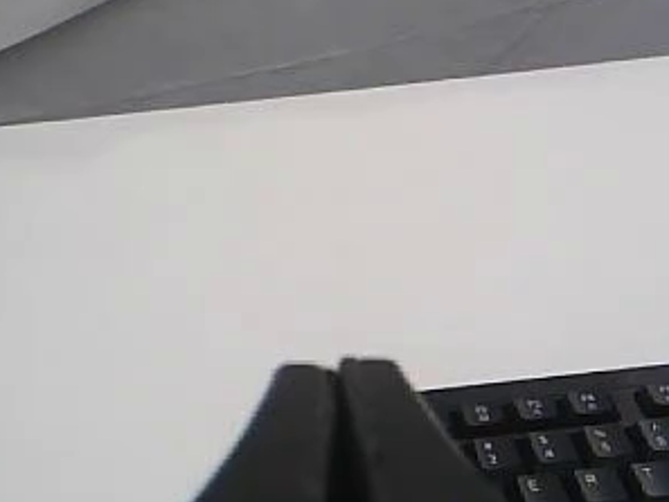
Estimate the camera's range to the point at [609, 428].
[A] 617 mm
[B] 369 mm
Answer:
[B] 369 mm
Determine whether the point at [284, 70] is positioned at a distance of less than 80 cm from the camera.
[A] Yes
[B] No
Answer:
[B] No
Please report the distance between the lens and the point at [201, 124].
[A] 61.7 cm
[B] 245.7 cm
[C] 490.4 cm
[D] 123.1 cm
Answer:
[A] 61.7 cm
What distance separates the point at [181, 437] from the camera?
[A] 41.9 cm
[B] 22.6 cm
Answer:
[A] 41.9 cm
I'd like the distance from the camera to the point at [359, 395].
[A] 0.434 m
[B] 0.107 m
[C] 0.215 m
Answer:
[B] 0.107 m
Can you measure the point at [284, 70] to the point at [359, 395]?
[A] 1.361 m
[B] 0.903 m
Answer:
[B] 0.903 m
